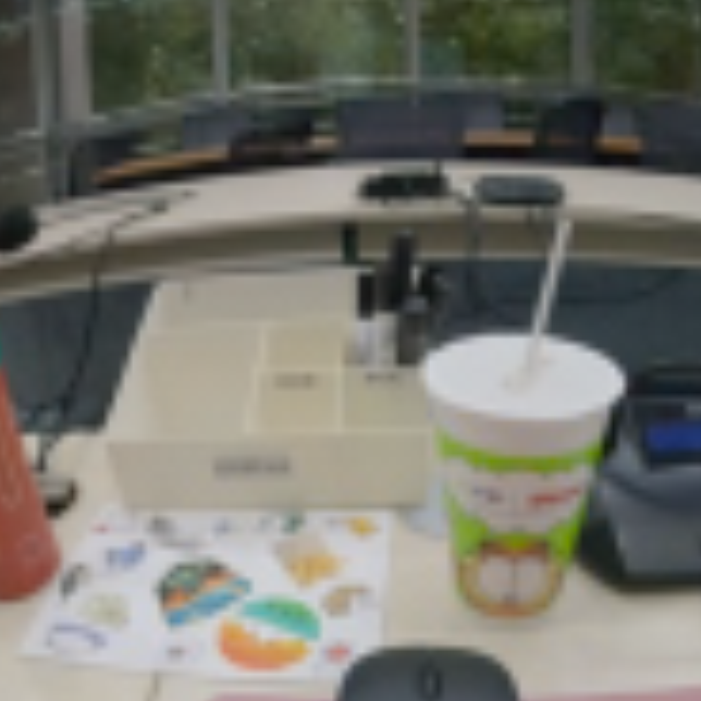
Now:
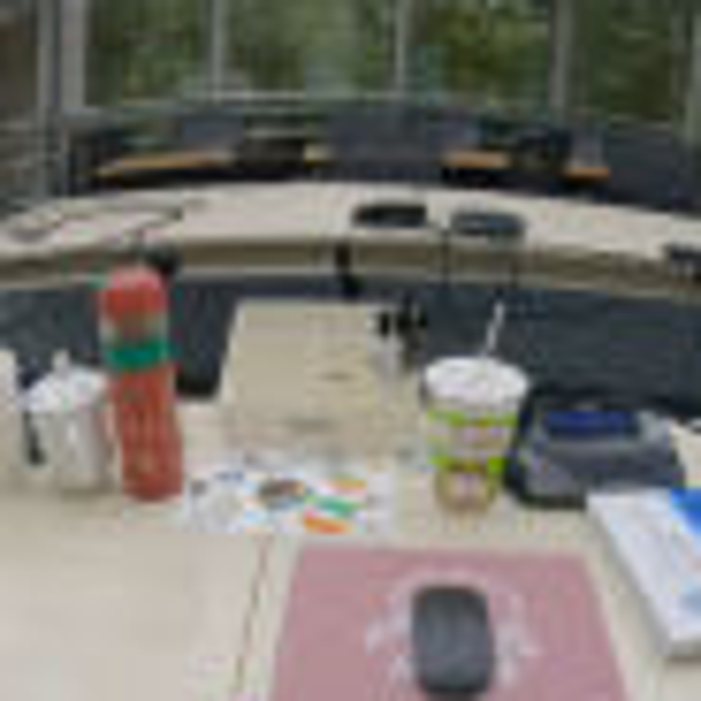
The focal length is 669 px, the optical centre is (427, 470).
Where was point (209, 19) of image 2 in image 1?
[211, 19]
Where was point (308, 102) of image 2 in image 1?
[321, 94]
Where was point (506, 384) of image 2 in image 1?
[579, 388]
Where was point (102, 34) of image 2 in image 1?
[109, 45]
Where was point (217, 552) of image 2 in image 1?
out of view
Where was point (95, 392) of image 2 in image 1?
out of view
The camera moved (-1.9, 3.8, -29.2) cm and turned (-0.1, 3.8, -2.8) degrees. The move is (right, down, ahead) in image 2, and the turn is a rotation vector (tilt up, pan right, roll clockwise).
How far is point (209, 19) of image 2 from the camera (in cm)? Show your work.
Same point in image 1: (211, 19)
Lens distortion: too large to triangulate
Depth ≈ 394.3 cm
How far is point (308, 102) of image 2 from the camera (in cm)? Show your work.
Same point in image 1: (321, 94)
Lens distortion: too large to triangulate
Depth ≈ 443.3 cm
